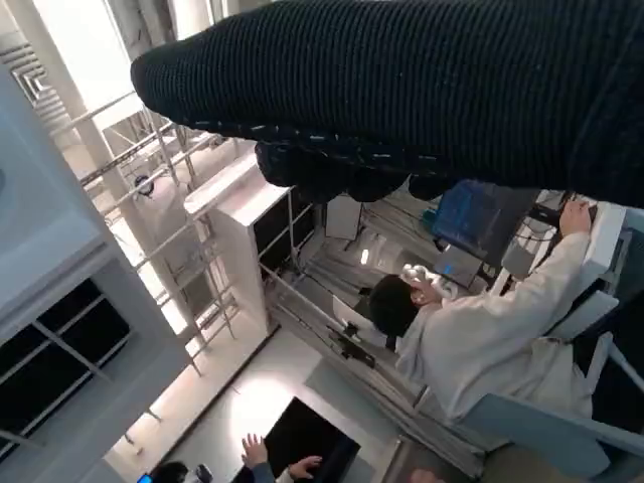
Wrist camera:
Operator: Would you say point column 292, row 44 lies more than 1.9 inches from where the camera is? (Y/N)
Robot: Y.
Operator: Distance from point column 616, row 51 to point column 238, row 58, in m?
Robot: About 0.057 meters.
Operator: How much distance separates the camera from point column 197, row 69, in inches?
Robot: About 3.0 inches.
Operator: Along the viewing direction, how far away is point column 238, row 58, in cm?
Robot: About 7.3 centimeters.
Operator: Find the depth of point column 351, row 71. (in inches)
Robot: About 2.5 inches.
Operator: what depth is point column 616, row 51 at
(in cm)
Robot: About 4.8 centimeters.
